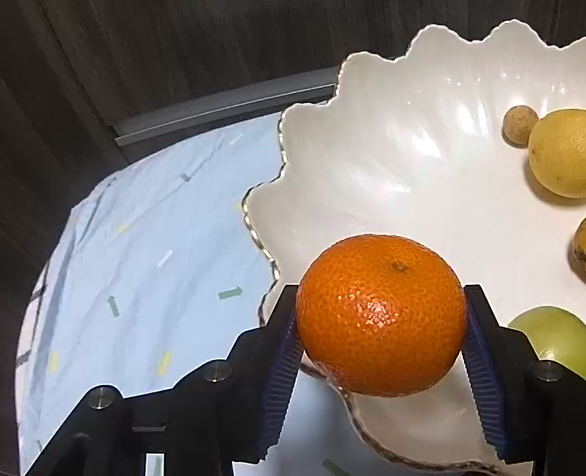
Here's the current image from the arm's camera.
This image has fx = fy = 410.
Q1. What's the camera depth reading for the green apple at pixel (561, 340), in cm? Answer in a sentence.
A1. From the lens, the green apple at pixel (561, 340) is about 13.1 cm away.

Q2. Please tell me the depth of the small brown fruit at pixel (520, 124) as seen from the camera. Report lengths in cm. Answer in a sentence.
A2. The range from the camera to the small brown fruit at pixel (520, 124) is 23.0 cm.

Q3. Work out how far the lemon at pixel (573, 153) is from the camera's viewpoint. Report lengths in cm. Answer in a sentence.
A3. The range from the camera to the lemon at pixel (573, 153) is 17.7 cm.

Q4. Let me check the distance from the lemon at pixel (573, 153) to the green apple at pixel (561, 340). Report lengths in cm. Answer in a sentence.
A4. The direct distance between the lemon at pixel (573, 153) and the green apple at pixel (561, 340) works out to 11.0 cm.

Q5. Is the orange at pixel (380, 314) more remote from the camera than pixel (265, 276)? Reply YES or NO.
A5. NO

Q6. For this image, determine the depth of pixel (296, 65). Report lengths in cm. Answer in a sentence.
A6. The z-distance from the camera to pixel (296, 65) is 43.3 cm.

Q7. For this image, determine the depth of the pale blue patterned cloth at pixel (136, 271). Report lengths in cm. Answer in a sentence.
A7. The estimated depth of the pale blue patterned cloth at pixel (136, 271) from the camera is 27.2 cm.

